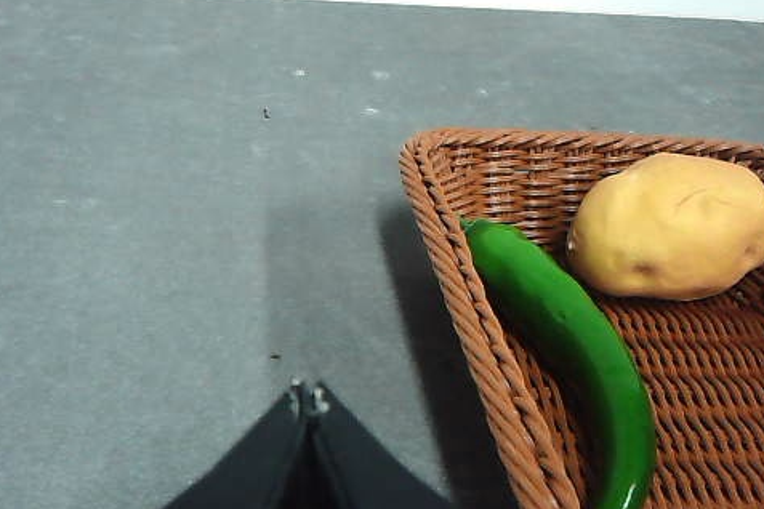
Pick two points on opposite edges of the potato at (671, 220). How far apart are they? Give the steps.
True size: about 6.5 cm
Edge pixels: (666, 299), (677, 153)
Apparent size = sqrt((677 - 666)^2 + (299 - 153)^2) = 146 px
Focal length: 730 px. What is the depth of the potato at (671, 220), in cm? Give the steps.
Depth = focal length * true size / apparent size = 730 * 6.5 / 146 = 32.5 cm
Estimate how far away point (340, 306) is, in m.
0.34
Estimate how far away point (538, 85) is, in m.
0.58
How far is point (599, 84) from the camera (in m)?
0.60
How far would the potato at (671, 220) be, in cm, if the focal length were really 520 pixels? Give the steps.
Depth = focal length * true size / apparent size = 520 * 6.5 / 146 = 23.2 cm
